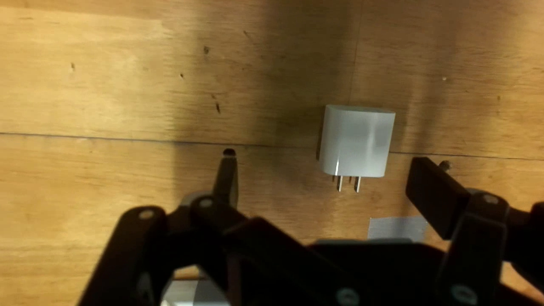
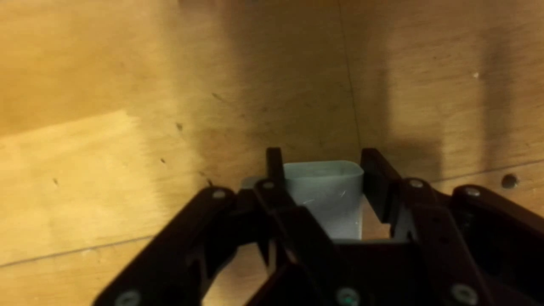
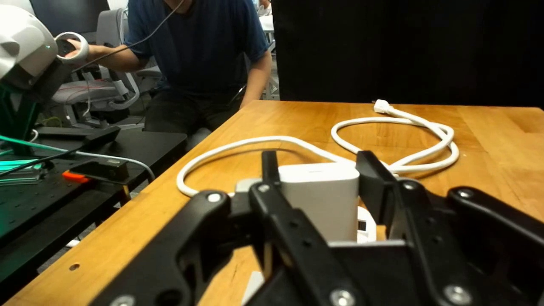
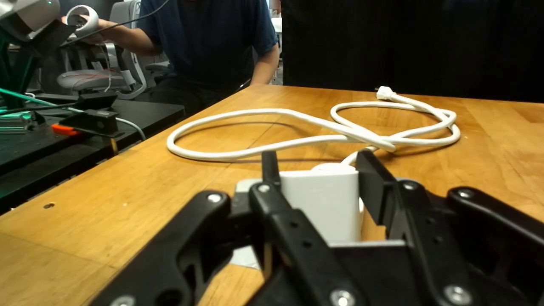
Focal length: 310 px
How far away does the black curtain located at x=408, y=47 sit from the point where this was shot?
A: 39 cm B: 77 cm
B
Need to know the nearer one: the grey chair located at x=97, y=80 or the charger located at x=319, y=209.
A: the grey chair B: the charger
B
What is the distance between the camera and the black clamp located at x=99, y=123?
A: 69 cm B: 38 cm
B
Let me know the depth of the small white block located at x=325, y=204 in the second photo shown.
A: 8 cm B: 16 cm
B
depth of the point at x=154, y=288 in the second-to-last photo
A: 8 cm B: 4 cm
A
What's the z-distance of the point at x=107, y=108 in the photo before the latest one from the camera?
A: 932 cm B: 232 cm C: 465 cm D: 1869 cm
B
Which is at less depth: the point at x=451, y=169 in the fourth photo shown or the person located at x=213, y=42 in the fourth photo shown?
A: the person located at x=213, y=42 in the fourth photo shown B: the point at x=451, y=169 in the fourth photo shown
B
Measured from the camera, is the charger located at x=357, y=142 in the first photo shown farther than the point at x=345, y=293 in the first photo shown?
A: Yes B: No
A
